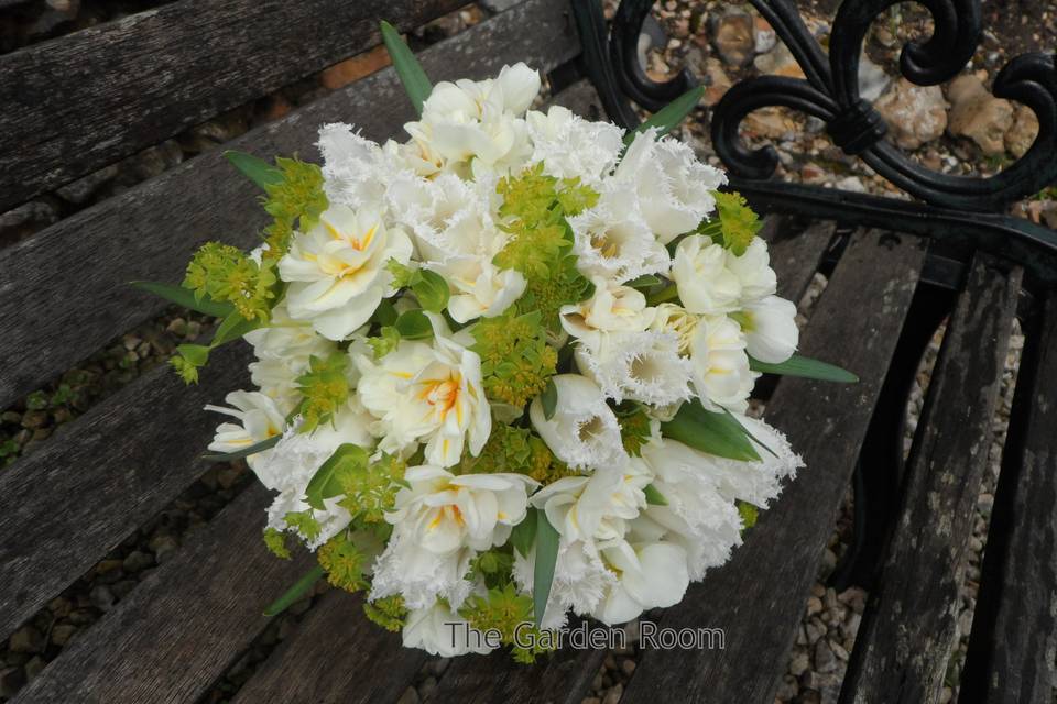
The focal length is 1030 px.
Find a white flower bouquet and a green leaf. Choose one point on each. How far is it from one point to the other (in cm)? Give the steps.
White flower bouquet: at (500, 366), depth ≈ 40.1 cm
Green leaf: at (543, 564), depth ≈ 42.7 cm
Difference across the image ≈ 8.4 cm
Depth difference = 42.7 − 40.1 = 2.6 cm
Distance = √(difference across the image² + depth difference²) = √(8.4² + 2.6²) = 8.8 cm
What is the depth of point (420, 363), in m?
0.42
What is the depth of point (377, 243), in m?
0.42
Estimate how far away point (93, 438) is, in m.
0.56
